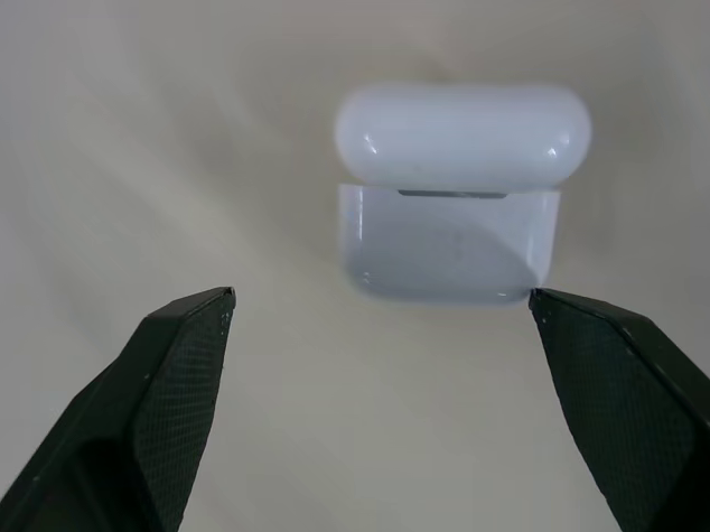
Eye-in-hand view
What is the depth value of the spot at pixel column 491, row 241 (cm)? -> 9.5 cm
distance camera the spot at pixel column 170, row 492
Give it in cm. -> 6.6 cm
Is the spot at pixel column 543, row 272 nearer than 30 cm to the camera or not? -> yes
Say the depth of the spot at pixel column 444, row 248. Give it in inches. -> 3.7 in
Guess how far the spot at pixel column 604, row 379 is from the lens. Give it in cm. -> 7.4 cm
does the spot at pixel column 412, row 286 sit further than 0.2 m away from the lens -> no
